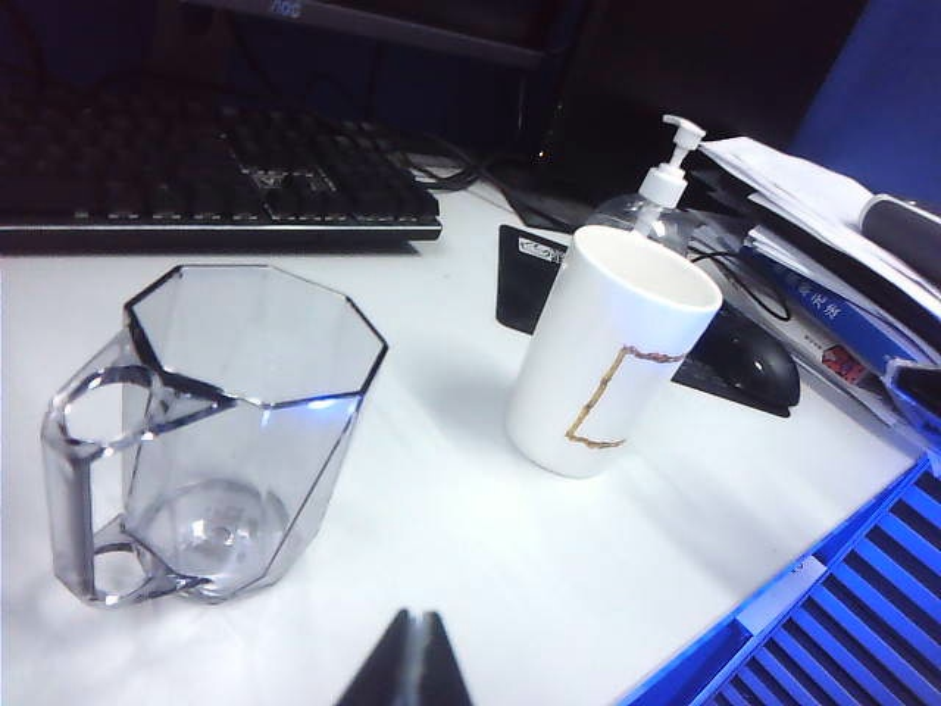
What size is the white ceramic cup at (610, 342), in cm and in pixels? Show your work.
True size ~ 14.0 cm
Edges: (548, 467), (660, 244)
Size in the image = sqrt((660 - 548)**2 + (467 - 244)**2) = 250 px
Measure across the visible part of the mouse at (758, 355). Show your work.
True size ~ 5.5 cm
Edges: (735, 389), (772, 336)
Size in the image = sqrt((772 - 735)**2 + (389 - 336)**2) = 65 px
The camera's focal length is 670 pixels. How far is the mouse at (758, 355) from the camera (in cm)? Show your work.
Distance from the camera = focal length * true size / size in the image = 670 * 5.5 / 65 = 56.7 cm
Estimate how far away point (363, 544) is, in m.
0.289
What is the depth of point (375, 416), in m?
0.360
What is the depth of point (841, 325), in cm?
59.9
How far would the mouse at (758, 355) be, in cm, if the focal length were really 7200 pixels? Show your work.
Distance from the camera = focal length * true size / size in the image = 7200 * 5.5 / 65 = 609.2 cm
